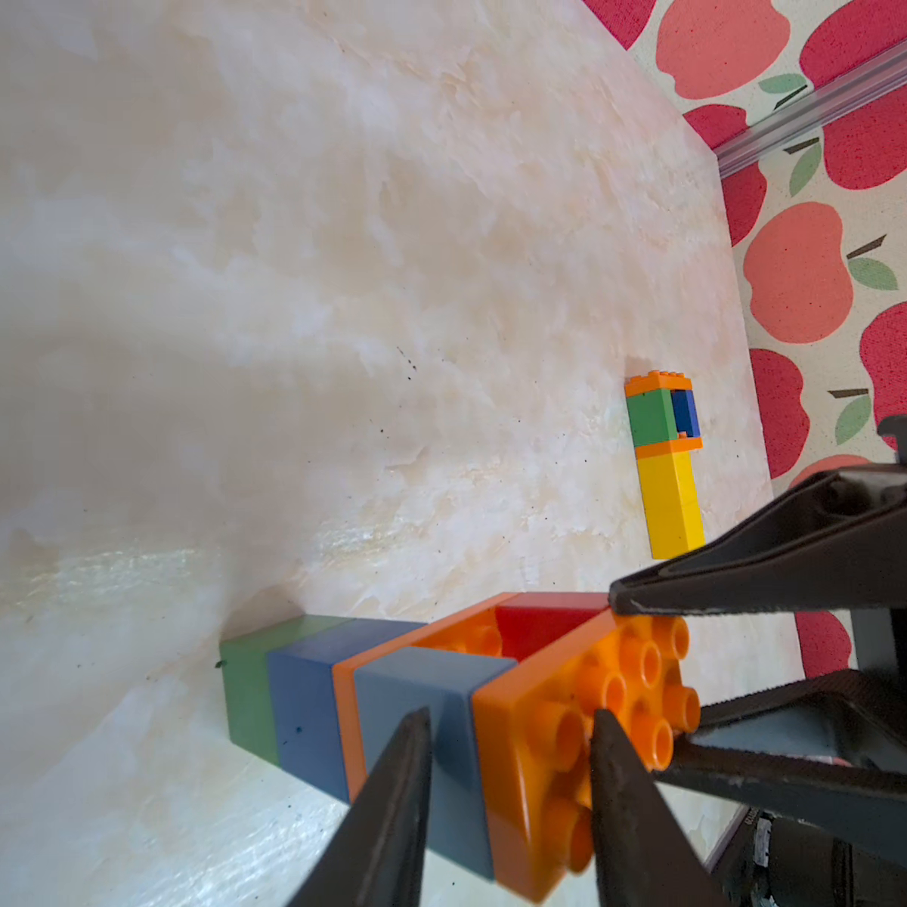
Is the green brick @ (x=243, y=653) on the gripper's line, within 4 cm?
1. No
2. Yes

1.

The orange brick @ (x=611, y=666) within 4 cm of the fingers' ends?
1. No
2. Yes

2.

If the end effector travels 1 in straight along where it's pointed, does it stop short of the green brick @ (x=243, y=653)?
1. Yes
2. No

1.

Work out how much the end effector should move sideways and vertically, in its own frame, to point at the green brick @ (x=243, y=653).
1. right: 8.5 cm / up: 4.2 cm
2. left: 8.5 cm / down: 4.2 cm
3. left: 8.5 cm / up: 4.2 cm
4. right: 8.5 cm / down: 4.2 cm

2.

